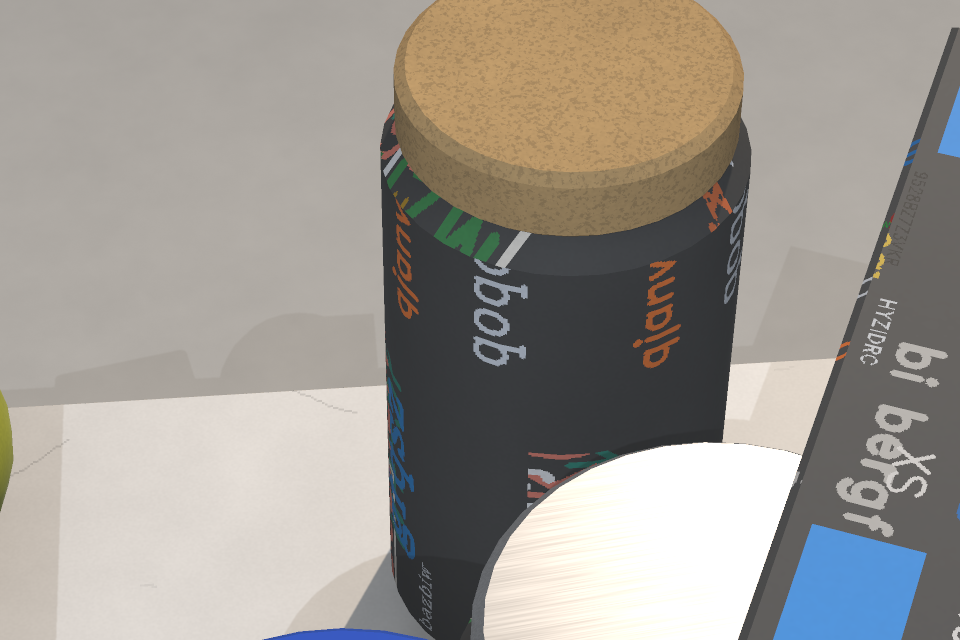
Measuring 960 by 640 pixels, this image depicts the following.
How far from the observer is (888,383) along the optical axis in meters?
0.23

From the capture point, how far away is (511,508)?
51.3 centimetres

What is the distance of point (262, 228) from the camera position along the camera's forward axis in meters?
1.86

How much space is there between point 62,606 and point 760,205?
1.35m

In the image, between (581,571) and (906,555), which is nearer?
(906,555)

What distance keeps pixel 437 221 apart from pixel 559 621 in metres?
0.09

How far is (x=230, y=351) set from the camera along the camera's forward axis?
1.78 m

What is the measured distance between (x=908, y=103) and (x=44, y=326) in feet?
2.13

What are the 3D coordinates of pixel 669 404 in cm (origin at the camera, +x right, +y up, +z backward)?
(3.5, -1.6, -50.0)

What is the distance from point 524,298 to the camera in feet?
1.55

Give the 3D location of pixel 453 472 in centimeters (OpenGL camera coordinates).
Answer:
(-0.5, -2.9, -51.4)

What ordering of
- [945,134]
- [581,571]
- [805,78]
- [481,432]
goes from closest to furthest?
1. [945,134]
2. [581,571]
3. [481,432]
4. [805,78]

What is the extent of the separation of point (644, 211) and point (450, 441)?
0.228ft

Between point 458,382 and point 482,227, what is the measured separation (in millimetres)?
38

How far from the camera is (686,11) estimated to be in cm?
48.8

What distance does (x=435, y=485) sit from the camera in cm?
52.1

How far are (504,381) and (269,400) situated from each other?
134 mm

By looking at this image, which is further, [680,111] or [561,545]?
[680,111]

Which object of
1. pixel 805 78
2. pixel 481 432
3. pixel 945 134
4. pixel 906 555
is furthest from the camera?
pixel 805 78

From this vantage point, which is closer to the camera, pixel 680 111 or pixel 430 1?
pixel 680 111

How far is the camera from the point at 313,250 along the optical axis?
1.85 m

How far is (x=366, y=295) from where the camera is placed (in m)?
1.82

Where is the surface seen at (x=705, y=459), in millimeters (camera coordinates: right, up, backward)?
(37, -23, -442)
